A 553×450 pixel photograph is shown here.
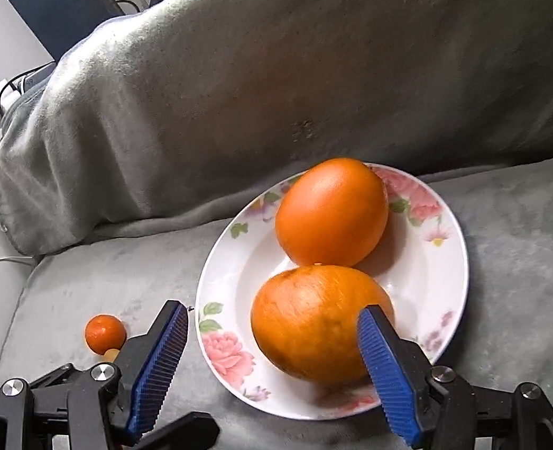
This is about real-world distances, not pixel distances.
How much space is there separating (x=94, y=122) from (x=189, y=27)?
0.466ft

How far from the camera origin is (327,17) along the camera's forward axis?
0.159 m

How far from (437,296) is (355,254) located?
0.176ft

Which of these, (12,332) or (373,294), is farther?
(12,332)

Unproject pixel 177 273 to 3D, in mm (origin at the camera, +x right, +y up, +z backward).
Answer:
(-93, -46, -295)

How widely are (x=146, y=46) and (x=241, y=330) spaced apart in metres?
0.205

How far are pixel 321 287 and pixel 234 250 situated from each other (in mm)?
117

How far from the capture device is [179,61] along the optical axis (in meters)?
0.193

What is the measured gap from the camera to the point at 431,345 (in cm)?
14.1

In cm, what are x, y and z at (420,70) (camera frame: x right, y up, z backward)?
(9.1, 9.7, -17.4)

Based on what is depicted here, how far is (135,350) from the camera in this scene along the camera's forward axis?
3.34 inches

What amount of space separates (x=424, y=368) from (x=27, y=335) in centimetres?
51.9

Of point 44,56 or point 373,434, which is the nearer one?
point 373,434

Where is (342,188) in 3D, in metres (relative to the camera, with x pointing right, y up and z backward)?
(0.037, 0.020, -0.178)

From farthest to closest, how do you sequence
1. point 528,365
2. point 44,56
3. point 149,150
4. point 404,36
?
1. point 44,56
2. point 149,150
3. point 404,36
4. point 528,365

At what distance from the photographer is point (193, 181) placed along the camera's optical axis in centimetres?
29.4

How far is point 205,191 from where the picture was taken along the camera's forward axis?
12.13 inches

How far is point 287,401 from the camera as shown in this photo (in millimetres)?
156

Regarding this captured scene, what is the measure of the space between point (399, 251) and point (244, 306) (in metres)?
0.113

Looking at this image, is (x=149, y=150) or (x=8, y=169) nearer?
(x=149, y=150)

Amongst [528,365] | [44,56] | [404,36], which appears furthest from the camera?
[44,56]

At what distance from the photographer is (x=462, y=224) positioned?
0.643ft

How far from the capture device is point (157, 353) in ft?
0.281
